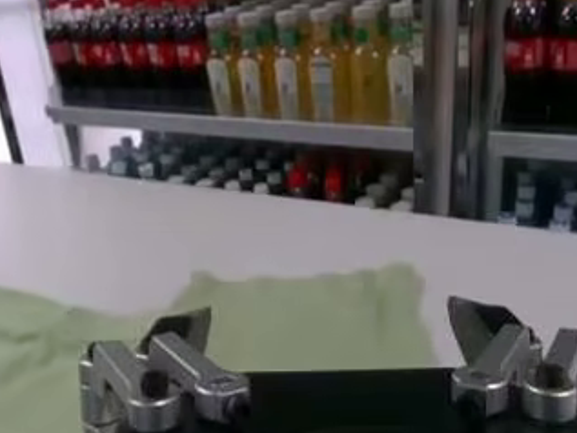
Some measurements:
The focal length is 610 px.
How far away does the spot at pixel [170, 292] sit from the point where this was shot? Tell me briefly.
462 mm from the camera.
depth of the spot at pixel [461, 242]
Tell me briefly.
About 480 mm from the camera.
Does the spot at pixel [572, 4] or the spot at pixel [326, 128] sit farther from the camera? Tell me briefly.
It's the spot at pixel [326, 128].
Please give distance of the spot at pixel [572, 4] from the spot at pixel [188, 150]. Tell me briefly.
About 887 mm.
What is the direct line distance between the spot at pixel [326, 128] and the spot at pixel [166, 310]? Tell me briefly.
It comes to 668 mm.
